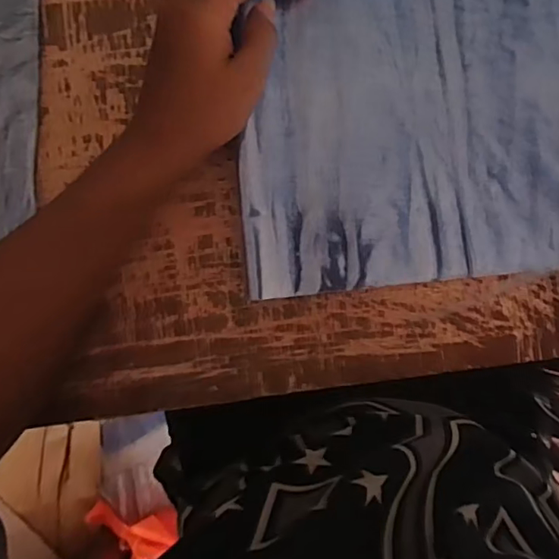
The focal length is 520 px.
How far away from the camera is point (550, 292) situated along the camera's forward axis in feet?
1.165

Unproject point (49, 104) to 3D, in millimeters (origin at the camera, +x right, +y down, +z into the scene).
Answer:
(-161, -128, 376)

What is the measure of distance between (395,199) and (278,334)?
0.126m

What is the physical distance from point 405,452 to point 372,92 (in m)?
0.240

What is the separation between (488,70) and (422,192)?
0.327 feet

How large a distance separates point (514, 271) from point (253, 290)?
18.0 cm

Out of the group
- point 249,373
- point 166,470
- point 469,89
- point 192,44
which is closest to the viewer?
point 192,44

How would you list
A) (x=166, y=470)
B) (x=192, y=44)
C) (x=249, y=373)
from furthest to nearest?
(x=166, y=470) → (x=249, y=373) → (x=192, y=44)

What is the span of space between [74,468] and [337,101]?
1175 mm

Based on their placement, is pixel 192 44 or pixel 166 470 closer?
pixel 192 44

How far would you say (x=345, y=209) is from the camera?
0.354 metres

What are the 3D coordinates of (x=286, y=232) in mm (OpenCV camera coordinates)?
(7, -35, 356)

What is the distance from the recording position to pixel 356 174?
35.0 cm

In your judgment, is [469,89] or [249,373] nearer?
[469,89]

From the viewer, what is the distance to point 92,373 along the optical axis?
1.287 ft

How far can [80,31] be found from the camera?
37.1cm

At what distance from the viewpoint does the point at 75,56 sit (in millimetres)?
373

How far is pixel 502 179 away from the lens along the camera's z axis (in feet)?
1.115

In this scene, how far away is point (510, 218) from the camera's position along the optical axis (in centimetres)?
34.3

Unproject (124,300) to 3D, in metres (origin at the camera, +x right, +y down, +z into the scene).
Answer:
(-0.106, 0.010, 0.387)

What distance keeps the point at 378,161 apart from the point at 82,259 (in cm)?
20.5

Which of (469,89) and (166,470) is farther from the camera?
(166,470)

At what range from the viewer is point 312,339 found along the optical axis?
37.7 centimetres
